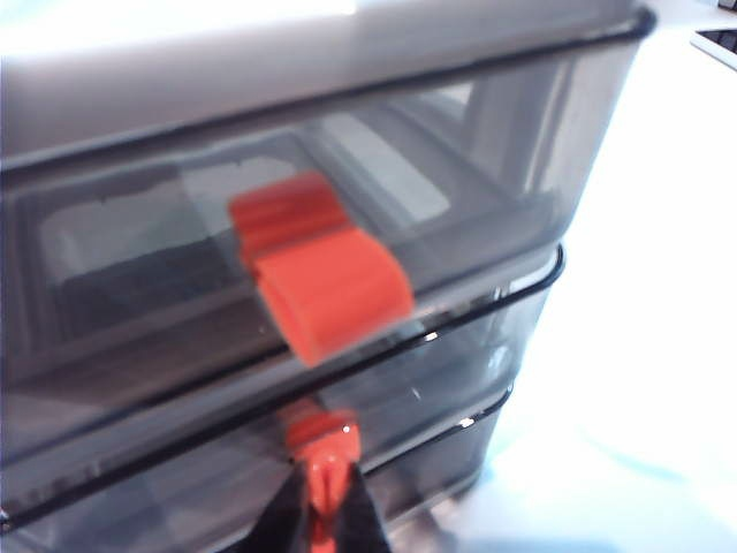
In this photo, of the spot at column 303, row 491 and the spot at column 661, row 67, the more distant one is the spot at column 661, row 67.
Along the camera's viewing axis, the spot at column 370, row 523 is 8.0 cm out.
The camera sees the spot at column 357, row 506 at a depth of 8.3 cm.
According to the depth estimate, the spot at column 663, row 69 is 42.9 cm from the camera.
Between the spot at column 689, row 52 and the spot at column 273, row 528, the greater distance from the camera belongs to the spot at column 689, row 52.
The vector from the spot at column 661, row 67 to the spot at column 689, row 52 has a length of 5.1 cm.
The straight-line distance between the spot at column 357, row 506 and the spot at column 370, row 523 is 0.4 cm.
